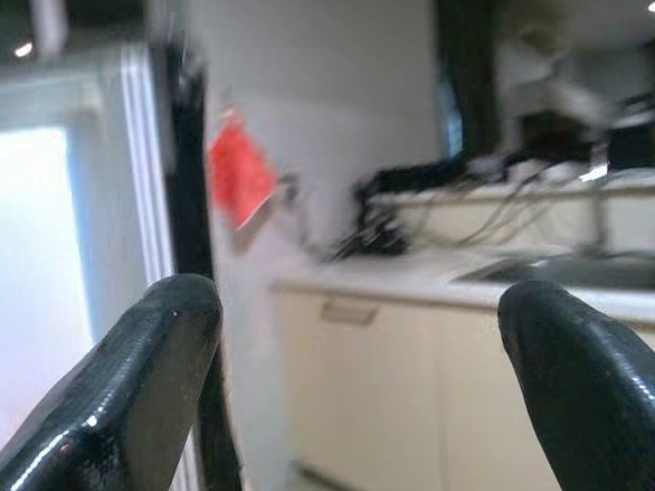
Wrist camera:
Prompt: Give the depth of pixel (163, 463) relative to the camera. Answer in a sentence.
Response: The camera is separated from pixel (163, 463) by 2.8 inches.

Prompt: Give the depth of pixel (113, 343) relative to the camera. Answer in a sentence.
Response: The camera is separated from pixel (113, 343) by 3.2 inches.

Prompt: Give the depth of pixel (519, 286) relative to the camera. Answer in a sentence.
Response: The camera is separated from pixel (519, 286) by 3.9 inches.

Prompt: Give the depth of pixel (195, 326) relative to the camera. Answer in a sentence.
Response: The camera is separated from pixel (195, 326) by 3.1 inches.

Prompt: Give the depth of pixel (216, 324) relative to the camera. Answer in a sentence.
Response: The camera is separated from pixel (216, 324) by 3.8 inches.

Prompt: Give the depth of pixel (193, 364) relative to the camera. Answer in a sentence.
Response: The camera is separated from pixel (193, 364) by 3.2 inches.

